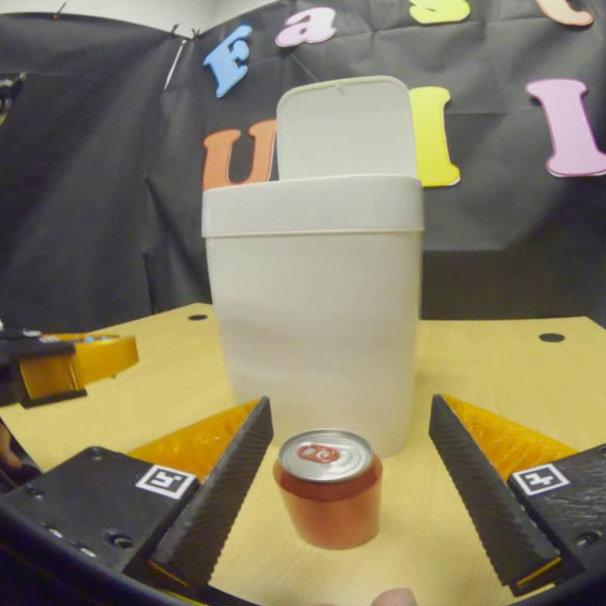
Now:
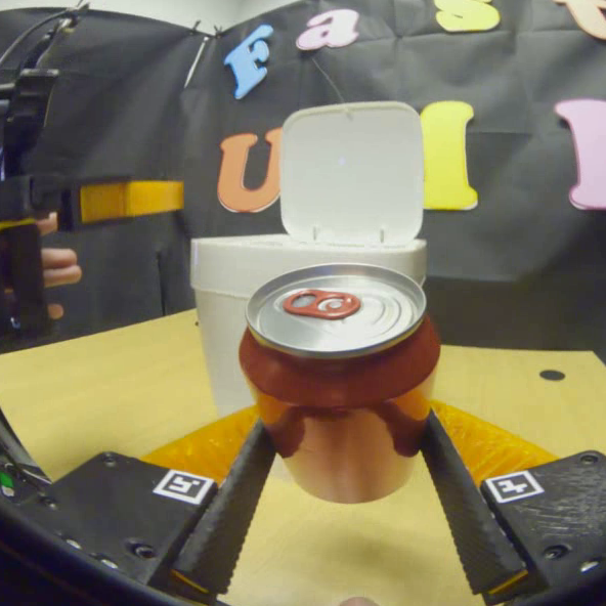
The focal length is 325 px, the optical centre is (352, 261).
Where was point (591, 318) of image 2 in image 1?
[580, 282]
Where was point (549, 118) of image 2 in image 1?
[521, 97]
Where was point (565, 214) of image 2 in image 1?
[544, 183]
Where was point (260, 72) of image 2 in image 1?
[240, 70]
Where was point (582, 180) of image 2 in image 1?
[557, 151]
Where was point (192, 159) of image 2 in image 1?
[176, 157]
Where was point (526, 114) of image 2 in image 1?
[500, 95]
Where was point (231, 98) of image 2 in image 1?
[212, 97]
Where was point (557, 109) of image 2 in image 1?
[528, 88]
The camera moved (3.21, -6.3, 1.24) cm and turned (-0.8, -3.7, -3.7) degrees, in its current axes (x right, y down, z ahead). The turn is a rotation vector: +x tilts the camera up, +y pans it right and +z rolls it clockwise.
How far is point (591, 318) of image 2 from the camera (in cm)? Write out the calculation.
In image 1: (580, 282)
Lens distortion: too large to triangulate
Depth ≈ 58.5 cm
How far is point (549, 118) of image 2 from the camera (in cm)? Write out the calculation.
In image 1: (521, 97)
Lens distortion: too large to triangulate
Depth ≈ 58.4 cm
